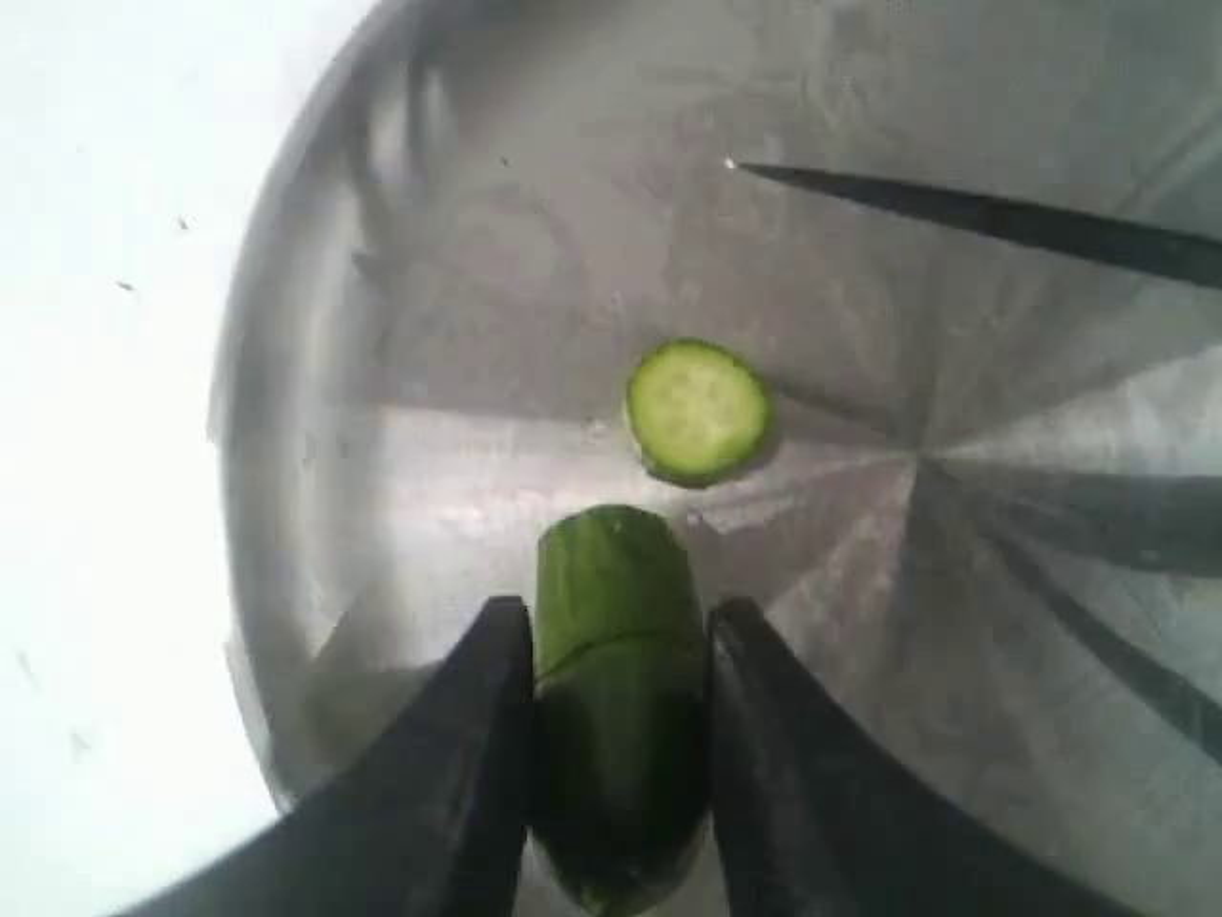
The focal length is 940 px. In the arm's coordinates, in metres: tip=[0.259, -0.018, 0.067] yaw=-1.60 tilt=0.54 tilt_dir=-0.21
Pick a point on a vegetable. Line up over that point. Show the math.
Vegetable: pixel (617, 669)
Going straight down, the gripper lands at: (620, 666)
Offset right in the image ≈ -0.002 m
Offset up in the image ≈ 0.002 m
Image right, in the arm's axes = (cos(yaw), sin(yaw)) = (cos(-1.60), sin(-1.60)) = (-0.029, -1.000)
Image up, in the arm's axes = (-sin(yaw), cos(yaw)) = (1.000, -0.029)
Move = offset right × image right + offset up × image up = -0.002 × (-0.029, -1.000) + 0.002 × (1.000, -0.029) = (0.002, 0.002) m
Target = tip + move = (0.259, -0.018) + (0.002, 0.002) = (0.261, -0.016) m
Length of the move = √(0.002² + 0.002²) = 0.003 m
Lined up already (within 0.02 m)? 0.003 < 0.02, so yes
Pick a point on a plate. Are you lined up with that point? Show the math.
Plate: pixel (382, 287)
Going straight down, the gripper lands at: (620, 666)
Offset right in the image ≈ -0.039 m
Offset up in the image ≈ 0.067 m
Image right, in the arm's axes = (cos(yaw), sin(yaw)) = (cos(-1.60), sin(-1.60)) = (-0.029, -1.000)
Image up, in the arm's axes = (-sin(yaw), cos(yaw)) = (1.000, -0.029)
Move = offset right × image right + offset up × image up = -0.039 × (-0.029, -1.000) + 0.067 × (1.000, -0.029) = (0.068, 0.037) m
Target = tip + move = (0.259, -0.018) + (0.068, 0.037) = (0.327, 0.019) m
Length of the move = √(0.068² + 0.037²) = 0.077 m
Lined up (within 0.02 m)? 0.077 ≥ 0.02, so no
